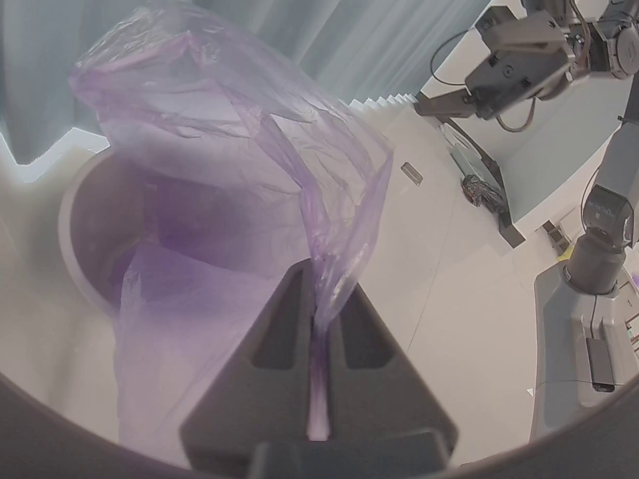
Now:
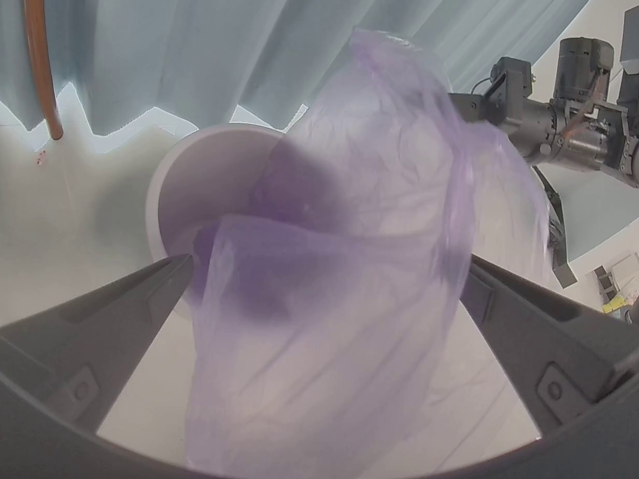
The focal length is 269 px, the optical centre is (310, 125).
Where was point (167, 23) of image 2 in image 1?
[74, 43]
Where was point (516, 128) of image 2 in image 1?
moved
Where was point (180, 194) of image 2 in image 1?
[100, 212]
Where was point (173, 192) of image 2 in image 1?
[90, 210]
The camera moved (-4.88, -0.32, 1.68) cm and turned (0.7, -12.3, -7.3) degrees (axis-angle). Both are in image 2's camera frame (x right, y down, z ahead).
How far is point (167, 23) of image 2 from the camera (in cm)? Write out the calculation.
Match in image 1: (74, 43)
Lens distortion: too large to triangulate
Depth by eye: about 39.9 cm
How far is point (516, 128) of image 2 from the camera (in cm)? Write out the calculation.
Match in image 1: it moved, so can't triangulate
Depth by eye: about 18.8 cm
